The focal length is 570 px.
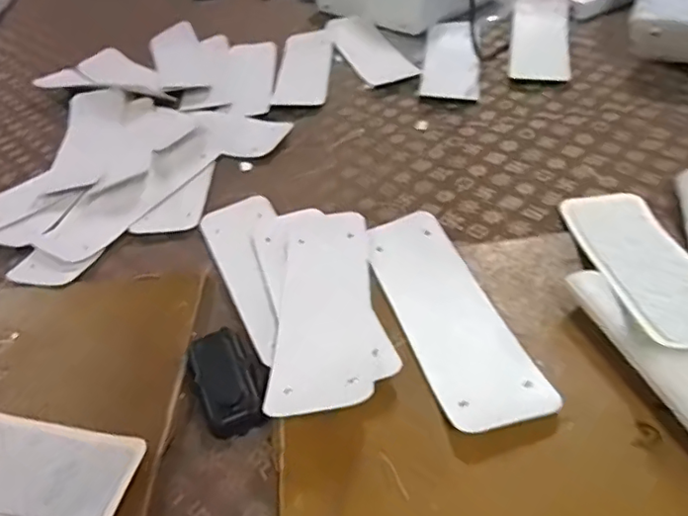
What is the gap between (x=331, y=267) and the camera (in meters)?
0.594

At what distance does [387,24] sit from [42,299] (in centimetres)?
75.4

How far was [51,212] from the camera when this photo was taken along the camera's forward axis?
73.7 cm

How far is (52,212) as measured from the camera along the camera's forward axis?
0.736m

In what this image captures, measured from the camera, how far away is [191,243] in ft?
2.194

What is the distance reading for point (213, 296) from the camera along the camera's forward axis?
1.944ft

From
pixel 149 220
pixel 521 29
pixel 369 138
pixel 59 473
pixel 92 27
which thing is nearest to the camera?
pixel 59 473

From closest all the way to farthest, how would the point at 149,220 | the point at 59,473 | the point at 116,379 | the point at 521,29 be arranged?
1. the point at 59,473
2. the point at 116,379
3. the point at 149,220
4. the point at 521,29

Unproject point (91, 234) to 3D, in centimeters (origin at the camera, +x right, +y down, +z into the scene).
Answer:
(-30.8, -2.8, 69.2)

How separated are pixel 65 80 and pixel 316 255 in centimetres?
70.8

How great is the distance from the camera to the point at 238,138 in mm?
820

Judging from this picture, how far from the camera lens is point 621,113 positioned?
30.96 inches

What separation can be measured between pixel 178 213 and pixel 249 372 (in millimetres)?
286

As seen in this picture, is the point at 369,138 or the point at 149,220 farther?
the point at 369,138

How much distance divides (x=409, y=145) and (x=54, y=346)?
499 millimetres

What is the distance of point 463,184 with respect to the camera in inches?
27.80

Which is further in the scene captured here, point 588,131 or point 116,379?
point 588,131

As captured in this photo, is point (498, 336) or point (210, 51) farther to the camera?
point (210, 51)

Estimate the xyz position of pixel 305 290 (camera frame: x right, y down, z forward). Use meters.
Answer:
(-0.038, 0.032, 0.569)

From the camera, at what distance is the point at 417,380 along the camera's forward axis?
0.467m

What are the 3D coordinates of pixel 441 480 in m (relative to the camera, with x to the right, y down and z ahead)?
(0.070, 0.161, 0.416)

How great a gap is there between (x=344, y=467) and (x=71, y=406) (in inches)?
10.19

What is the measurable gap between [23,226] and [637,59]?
905 mm
